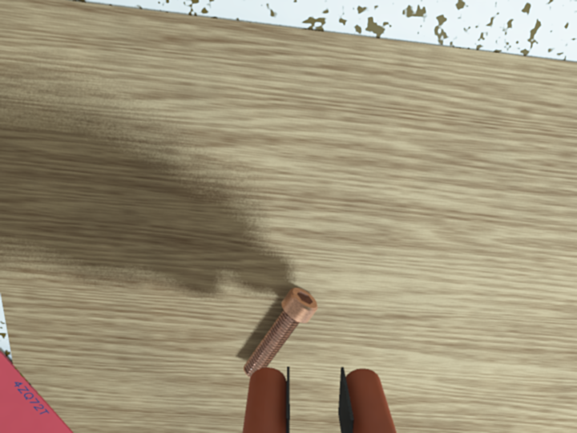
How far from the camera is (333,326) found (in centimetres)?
20.1

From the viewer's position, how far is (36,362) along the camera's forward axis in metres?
0.204

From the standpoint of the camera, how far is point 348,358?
0.684ft

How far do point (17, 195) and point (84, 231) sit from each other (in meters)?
0.031

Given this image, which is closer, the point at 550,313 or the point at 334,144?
the point at 334,144

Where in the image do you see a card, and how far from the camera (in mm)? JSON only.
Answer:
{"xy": [24, 405], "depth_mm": 213}

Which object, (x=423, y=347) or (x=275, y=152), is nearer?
(x=275, y=152)

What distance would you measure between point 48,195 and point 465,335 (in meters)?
0.211

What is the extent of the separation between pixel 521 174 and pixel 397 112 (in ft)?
0.209

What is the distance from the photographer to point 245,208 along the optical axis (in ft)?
0.579

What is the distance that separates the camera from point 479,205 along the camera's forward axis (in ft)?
0.588

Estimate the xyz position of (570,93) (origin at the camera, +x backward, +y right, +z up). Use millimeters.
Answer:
(-162, 116, 50)

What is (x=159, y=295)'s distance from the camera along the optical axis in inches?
7.55

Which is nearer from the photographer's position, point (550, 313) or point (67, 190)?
point (67, 190)

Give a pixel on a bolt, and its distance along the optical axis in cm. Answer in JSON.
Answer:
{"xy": [282, 328], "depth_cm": 18.7}

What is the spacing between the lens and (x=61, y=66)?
0.153 m

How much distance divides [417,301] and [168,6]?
0.558 ft

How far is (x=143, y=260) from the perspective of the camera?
0.606ft

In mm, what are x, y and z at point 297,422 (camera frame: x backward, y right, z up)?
(-224, 5, -117)
